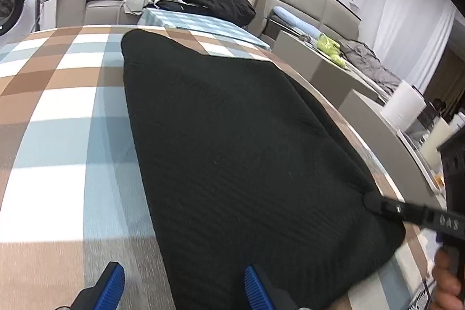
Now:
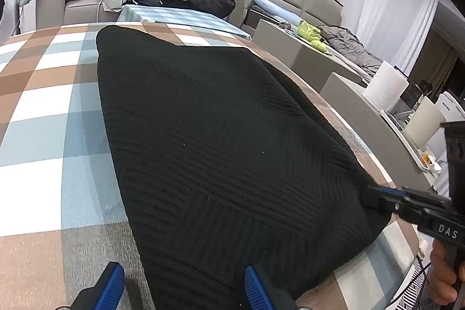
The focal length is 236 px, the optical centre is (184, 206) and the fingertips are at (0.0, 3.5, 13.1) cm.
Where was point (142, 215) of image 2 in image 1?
[172, 233]
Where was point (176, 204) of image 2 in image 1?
[203, 221]
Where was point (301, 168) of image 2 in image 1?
[325, 191]
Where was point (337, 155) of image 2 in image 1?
[355, 176]
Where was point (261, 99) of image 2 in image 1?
[284, 114]
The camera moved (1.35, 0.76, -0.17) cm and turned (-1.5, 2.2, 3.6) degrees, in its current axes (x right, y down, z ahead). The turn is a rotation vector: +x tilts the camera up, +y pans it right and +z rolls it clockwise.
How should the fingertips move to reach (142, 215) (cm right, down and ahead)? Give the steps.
Same point in image 1: (172, 233)
Lens distortion: small
Without the rotation = (172, 233) rotated by (1.5, -2.2, -3.6) degrees = (164, 228)
Parallax in x = 164 − 142 = 22 px
Pixels from centre = 164 − 184 = -20 px
Depth = (focal length × move right − pixels from centre × move ahead) / parallax = (236 × 1.35 − (-20) × (-0.17)) / 22 = (318.6 − 3.4) / 22 = 315.2 / 22 = 14.3 cm
Right of the camera = (x − centre x) × depth / focal length = (142 − 184) × 14.3 / 236 = -2.5 cm
Down from the camera = (y − centre y) × depth / focal length = (215 − 206) × 14.3 / 236 = 0.5 cm
From the fingertips = (right, down, depth) − fingertips = (-2.5, 0.5, 14.3) − (0.0, 3.5, 13.1) = (-2.5, -3.0, 1.2) cm
If I closed now, would that point be between the fingertips? no
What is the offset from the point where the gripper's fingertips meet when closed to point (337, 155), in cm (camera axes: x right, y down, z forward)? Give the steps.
Same point in image 1: (355, 176)
Lens distortion: too large to triangulate
Depth by eye ≈ 24.4 cm
Right of the camera ≈ 18.9 cm
Down from the camera ≈ -6.3 cm
From the fingertips = (right, down, depth) − fingertips = (18.9, -6.3, 24.4) − (0.0, 3.5, 13.1) = (18.9, -9.8, 11.3) cm
If I closed now, would that point be between the fingertips? no
